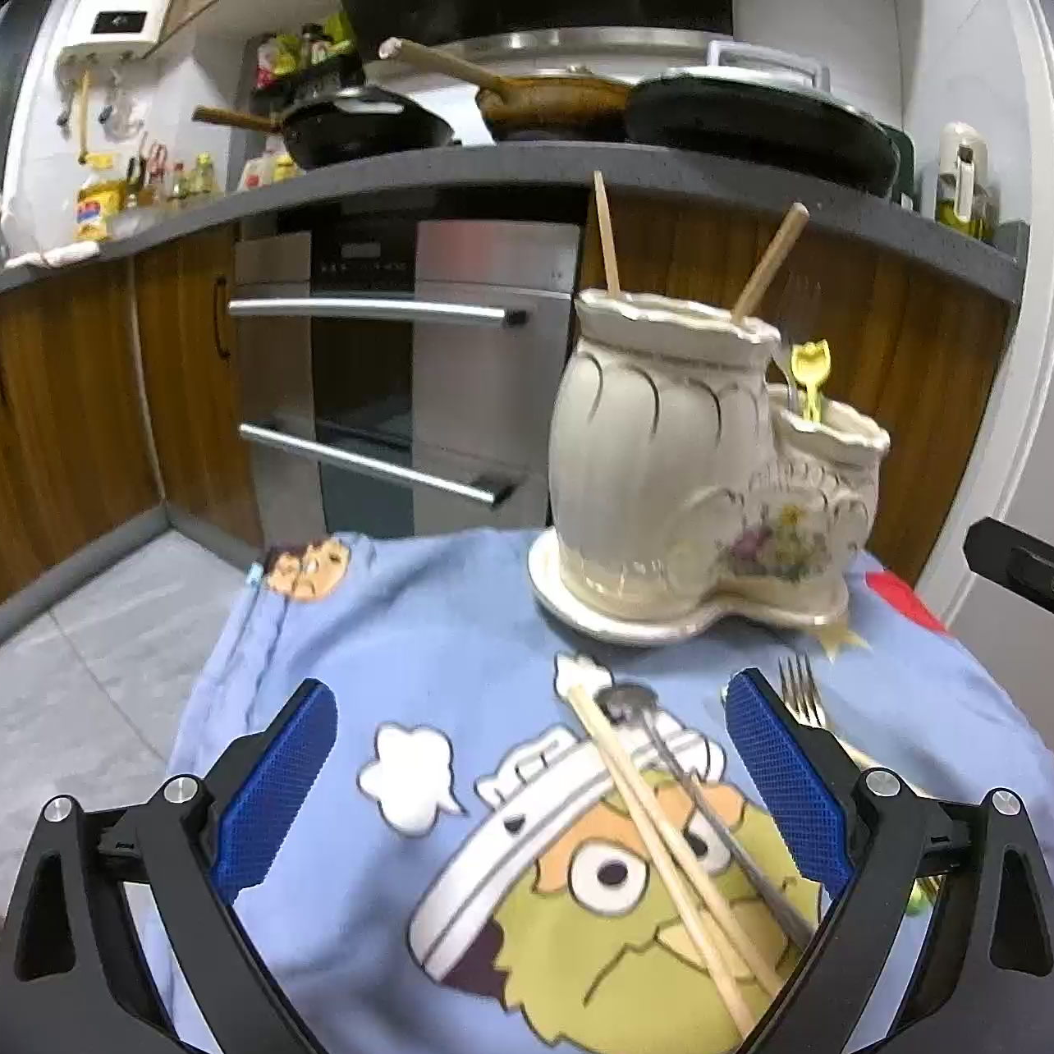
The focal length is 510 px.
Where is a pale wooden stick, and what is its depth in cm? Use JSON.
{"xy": [795, 220], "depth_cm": 12.0}
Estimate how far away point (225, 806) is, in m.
0.062
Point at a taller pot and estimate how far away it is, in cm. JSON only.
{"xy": [662, 435], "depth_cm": 17.1}
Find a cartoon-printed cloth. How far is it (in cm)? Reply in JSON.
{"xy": [461, 898], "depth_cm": 12.8}
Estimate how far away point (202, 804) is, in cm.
6.0
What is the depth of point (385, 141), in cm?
71.8
